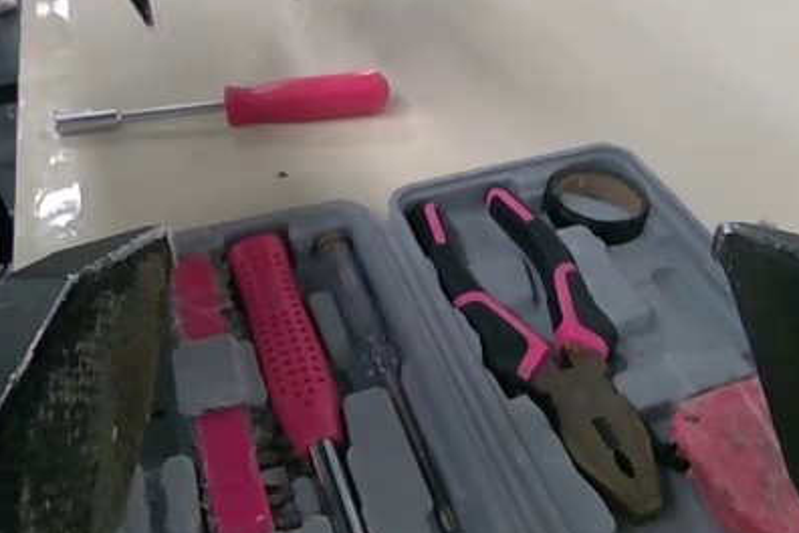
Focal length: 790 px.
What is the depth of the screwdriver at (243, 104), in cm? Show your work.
True size ~ 18.1 cm
Endpoints: (54, 122), (390, 91)
Size in the image = sqrt((390 - 54)**2 + (122 - 91)**2) = 337 px
Distance = focal length * true size / size in the image = 790 * 18.1 / 337 = 42.4 cm
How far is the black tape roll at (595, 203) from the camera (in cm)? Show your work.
True size ~ 4.3 cm
Endpoints: (547, 185), (644, 221)
Size in the image = sqrt((644 - 547)**2 + (221 - 185)**2) = 103 px
Distance = focal length * true size / size in the image = 790 * 4.3 / 103 = 33.0 cm
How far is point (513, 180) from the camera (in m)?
0.352
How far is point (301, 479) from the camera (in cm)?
24.8
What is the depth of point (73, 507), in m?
0.069
